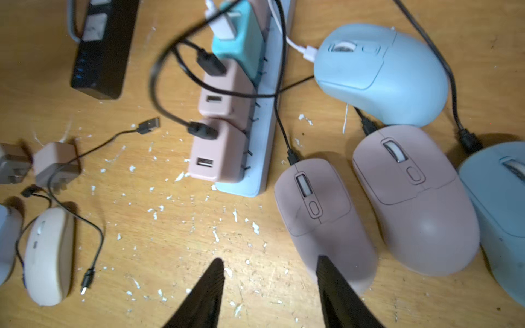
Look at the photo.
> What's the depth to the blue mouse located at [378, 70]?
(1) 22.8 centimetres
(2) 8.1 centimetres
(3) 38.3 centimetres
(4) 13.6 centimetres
(4) 13.6 centimetres
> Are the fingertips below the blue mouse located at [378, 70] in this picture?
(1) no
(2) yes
(2) yes
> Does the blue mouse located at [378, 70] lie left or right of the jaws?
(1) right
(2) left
(1) right
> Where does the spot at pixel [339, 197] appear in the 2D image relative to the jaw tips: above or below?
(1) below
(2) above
(2) above
